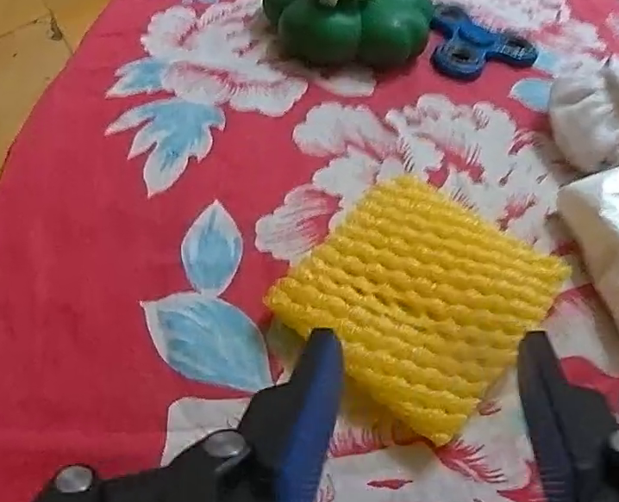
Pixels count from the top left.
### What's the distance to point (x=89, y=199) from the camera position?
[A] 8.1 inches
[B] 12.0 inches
A

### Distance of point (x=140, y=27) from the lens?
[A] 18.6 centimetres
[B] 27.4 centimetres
B

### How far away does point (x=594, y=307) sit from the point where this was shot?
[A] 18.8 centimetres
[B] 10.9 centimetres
A

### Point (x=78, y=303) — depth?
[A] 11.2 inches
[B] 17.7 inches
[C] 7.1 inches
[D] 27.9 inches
C

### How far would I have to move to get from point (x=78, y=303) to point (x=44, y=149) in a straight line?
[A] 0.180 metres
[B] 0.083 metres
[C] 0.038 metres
B

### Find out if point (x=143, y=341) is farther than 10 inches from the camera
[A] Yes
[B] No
B

